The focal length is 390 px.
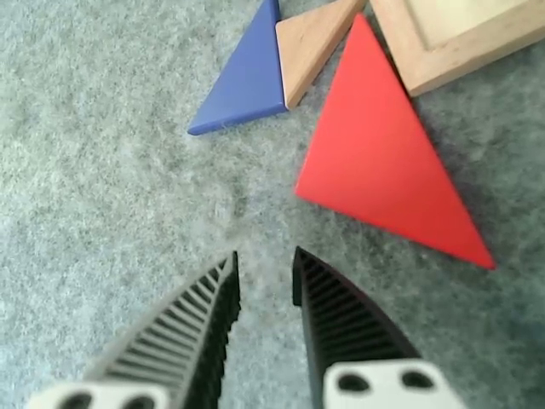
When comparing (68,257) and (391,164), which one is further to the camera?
(68,257)

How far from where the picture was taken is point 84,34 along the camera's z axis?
180 millimetres

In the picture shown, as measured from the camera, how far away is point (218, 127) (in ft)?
0.465

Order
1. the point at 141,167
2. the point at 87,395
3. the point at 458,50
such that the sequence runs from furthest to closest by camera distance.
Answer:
1. the point at 141,167
2. the point at 458,50
3. the point at 87,395

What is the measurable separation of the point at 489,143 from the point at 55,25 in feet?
0.645

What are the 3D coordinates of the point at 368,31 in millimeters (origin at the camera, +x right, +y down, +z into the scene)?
(32, -52, 119)

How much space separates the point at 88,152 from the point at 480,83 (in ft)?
0.502

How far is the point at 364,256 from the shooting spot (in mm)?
124

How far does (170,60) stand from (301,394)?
0.441 ft

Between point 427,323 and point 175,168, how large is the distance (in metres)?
0.103

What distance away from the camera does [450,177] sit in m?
0.116

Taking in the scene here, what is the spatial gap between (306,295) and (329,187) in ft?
0.125

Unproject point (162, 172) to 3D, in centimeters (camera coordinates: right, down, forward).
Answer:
(-4.1, -1.1, 15.3)

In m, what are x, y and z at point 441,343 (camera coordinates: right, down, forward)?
(0.053, 0.042, 0.116)

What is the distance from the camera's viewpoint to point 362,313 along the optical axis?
89 mm

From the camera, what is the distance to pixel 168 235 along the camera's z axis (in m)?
0.150

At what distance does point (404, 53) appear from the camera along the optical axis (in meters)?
0.114

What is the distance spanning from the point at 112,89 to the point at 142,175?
43 millimetres

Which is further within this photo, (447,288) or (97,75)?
(97,75)

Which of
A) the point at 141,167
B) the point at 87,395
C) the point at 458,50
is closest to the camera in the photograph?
the point at 87,395

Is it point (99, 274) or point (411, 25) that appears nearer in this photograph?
point (411, 25)

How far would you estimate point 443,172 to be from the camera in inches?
4.33

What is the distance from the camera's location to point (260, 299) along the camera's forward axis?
13.6cm
